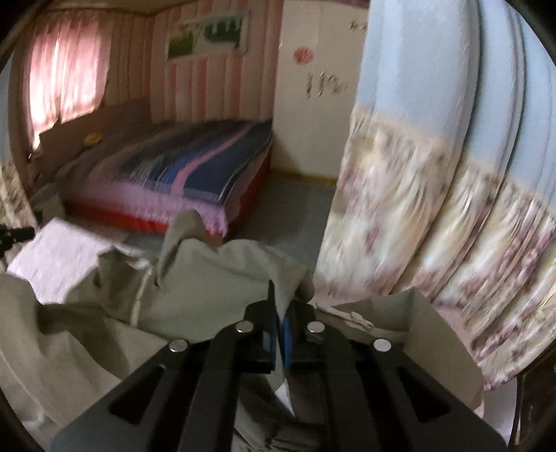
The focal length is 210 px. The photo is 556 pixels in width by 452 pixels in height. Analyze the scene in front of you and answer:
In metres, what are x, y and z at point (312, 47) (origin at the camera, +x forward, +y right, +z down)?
(1.566, 0.348, -1.823)

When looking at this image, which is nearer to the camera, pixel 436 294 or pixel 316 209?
pixel 436 294

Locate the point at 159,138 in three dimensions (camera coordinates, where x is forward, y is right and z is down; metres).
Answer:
(1.763, -1.186, -0.897)

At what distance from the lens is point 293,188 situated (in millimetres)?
2208

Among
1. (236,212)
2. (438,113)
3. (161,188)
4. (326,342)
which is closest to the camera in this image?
(326,342)

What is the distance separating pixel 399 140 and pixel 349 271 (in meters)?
0.208

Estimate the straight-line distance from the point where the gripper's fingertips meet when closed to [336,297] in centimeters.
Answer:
22.5

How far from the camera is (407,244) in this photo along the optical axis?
0.220 metres

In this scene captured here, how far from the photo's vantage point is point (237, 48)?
80.68 inches

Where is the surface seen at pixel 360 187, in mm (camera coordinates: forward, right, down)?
(271, 111, -55)

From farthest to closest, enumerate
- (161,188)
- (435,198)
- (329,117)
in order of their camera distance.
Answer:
(329,117), (161,188), (435,198)

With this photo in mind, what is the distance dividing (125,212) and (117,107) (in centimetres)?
212.4

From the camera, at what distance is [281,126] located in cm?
212.9

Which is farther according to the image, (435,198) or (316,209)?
(316,209)

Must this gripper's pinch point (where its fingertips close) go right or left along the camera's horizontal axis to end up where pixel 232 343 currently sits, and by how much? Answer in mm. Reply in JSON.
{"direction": "left", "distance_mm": 17}

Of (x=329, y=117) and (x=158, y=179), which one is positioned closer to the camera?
(x=158, y=179)

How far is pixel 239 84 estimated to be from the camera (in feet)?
7.793

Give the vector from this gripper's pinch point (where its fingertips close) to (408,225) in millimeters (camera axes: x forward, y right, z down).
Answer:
(77, 143, -40)

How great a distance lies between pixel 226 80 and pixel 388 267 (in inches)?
121.01

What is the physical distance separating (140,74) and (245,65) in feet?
5.914

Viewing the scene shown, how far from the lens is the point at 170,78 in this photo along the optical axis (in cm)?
233.8

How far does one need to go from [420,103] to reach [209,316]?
26.9 cm

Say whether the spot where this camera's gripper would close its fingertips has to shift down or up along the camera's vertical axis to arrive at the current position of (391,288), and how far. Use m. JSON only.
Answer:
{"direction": "down", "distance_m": 0.049}

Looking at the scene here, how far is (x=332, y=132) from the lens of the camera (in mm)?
2061

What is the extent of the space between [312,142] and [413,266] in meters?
2.156

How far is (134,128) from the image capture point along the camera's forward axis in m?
2.338

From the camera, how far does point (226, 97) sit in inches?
98.59
